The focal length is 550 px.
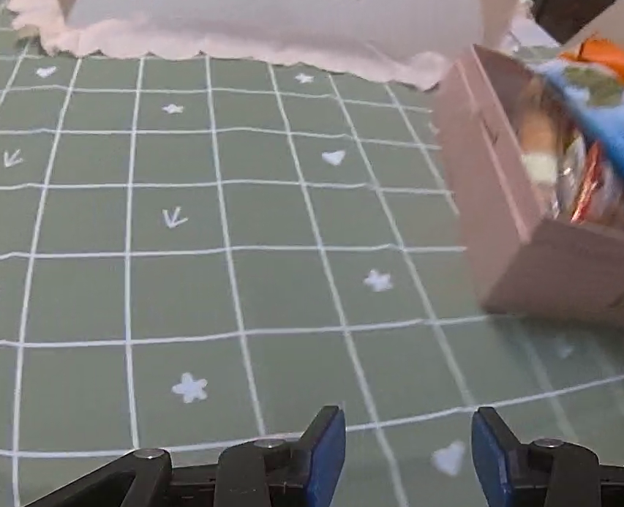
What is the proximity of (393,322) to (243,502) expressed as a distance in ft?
0.622

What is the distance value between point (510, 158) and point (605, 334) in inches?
4.73

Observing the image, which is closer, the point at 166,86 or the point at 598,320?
the point at 598,320

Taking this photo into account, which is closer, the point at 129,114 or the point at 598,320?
the point at 598,320

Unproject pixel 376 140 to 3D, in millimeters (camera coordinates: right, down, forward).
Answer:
(43, -78, 371)

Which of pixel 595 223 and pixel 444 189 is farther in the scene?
pixel 444 189

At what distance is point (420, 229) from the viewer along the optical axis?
31.5 centimetres

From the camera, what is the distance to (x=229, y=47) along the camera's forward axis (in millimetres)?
413

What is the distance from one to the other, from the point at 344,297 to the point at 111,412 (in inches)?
4.85

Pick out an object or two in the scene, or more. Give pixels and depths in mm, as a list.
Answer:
- pinkish cardboard box (587, 280): 265 mm
- green checked tablecloth (111, 243): 257 mm

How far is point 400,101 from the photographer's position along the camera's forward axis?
0.419 meters

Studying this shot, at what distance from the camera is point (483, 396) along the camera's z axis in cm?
24.2

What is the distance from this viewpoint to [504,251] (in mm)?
266

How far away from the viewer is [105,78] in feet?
1.168

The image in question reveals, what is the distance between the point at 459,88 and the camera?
373 millimetres

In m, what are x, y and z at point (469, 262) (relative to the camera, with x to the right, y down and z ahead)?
(0.089, 0.005, 0.304)

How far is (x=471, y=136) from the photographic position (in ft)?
1.101

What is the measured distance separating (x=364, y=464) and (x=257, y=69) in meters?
0.303
